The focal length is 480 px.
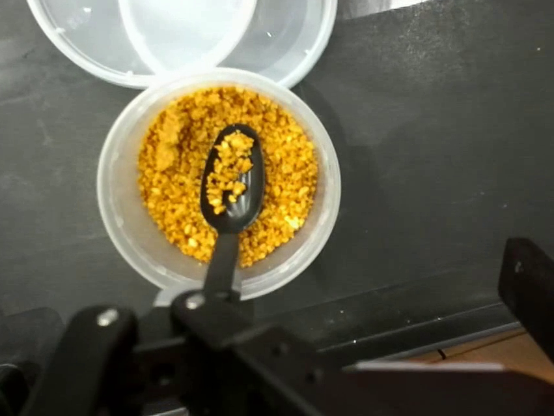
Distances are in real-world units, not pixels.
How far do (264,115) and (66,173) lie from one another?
0.124 m

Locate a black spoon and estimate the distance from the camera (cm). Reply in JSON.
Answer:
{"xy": [235, 217], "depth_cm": 25.4}

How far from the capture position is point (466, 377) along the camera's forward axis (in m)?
0.092

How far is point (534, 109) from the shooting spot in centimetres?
28.5

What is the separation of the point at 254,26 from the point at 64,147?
0.129 m

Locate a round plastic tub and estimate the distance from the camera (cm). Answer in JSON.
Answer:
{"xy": [125, 208], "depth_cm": 24.5}

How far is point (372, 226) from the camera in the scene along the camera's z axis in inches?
11.57

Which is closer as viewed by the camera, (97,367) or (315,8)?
(97,367)

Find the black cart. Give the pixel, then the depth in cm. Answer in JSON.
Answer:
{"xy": [434, 130], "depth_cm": 28.5}

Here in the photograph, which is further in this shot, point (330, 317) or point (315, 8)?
point (330, 317)

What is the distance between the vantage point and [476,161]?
0.289 meters

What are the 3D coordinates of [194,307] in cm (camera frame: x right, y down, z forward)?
(-1.9, 2.3, 11.1)

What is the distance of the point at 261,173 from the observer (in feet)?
0.828

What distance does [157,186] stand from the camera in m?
0.262

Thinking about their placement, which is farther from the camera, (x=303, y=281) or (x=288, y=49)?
(x=303, y=281)

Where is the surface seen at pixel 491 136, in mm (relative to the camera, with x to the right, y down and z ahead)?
(130, -43, 287)

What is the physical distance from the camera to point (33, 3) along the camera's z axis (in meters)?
0.243

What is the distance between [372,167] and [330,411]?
227 millimetres

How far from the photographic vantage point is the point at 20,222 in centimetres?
28.6
